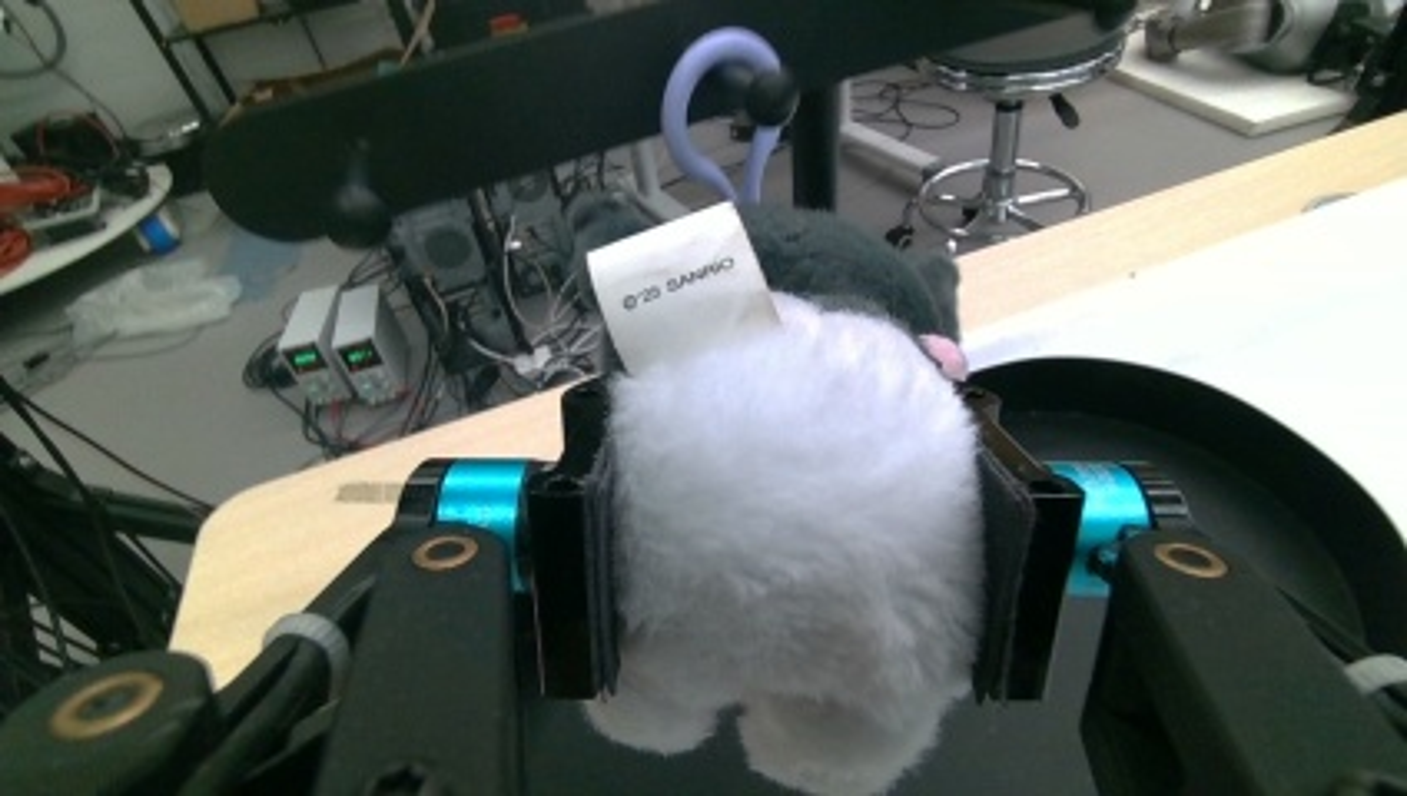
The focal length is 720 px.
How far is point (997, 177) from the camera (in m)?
1.39
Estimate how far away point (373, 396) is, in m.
1.42
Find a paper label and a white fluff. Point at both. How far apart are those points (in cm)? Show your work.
Paper label: pixel (675, 276), depth ~ 9.9 cm
White fluff: pixel (798, 512), depth ~ 7.7 cm
Difference in the image plane ~ 3.2 cm
Depth difference = 9.9 - 7.7 = 2.2 cm
Total distance = sqrt(difference in the image plane**2 + depth difference**2) = sqrt(3.2**2 + 2.2**2) = 3.9 cm
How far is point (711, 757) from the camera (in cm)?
22.0
